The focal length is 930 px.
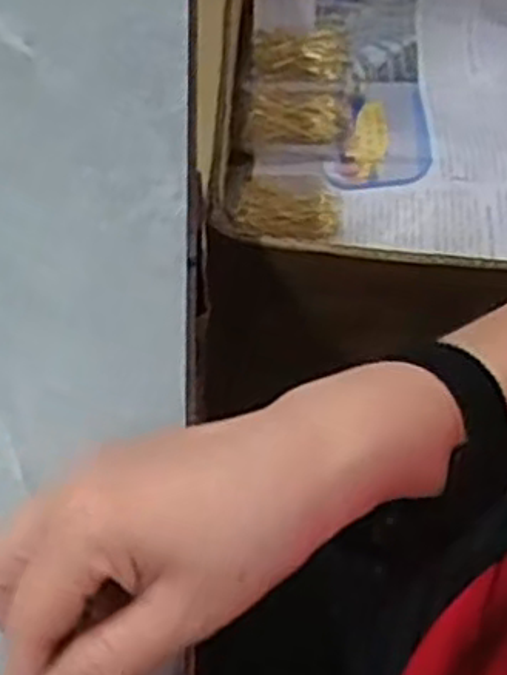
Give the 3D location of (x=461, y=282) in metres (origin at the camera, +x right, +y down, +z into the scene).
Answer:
(0.117, -0.030, 0.546)

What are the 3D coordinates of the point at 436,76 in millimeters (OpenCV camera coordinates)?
(144, -206, 779)

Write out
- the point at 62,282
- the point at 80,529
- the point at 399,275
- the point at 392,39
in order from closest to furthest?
the point at 80,529 < the point at 62,282 < the point at 399,275 < the point at 392,39

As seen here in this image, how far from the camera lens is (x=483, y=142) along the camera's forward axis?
0.730 metres

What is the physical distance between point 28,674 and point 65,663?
0.043 ft

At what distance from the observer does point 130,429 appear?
1.251ft

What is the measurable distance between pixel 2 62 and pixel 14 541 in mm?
299

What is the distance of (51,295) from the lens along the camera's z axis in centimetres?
41.6

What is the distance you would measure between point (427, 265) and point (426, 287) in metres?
0.014

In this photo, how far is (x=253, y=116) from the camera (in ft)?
2.423

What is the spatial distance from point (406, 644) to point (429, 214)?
0.329 m

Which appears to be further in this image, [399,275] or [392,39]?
[392,39]

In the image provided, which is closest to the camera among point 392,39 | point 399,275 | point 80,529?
point 80,529

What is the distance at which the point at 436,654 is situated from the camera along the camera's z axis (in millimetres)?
445

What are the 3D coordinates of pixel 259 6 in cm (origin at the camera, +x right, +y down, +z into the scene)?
(0.3, -27.8, 81.9)

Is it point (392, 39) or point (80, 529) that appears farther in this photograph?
point (392, 39)

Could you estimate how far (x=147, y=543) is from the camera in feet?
0.889

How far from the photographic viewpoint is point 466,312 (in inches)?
21.96

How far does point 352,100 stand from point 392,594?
429 millimetres

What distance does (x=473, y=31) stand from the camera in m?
0.793

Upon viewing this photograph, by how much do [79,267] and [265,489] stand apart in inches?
7.10

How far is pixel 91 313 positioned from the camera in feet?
1.351
